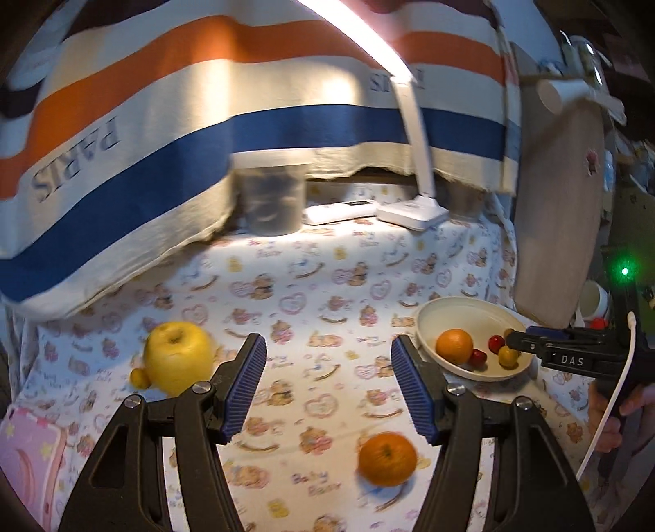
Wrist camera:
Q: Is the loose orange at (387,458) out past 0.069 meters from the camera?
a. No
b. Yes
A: b.
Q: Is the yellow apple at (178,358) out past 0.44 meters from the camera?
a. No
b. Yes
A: a.
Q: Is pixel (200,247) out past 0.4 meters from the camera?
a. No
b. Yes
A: a.
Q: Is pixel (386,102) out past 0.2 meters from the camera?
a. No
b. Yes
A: b.
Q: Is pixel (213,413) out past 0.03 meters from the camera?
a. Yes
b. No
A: a.
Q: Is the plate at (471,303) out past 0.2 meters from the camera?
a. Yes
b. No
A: a.
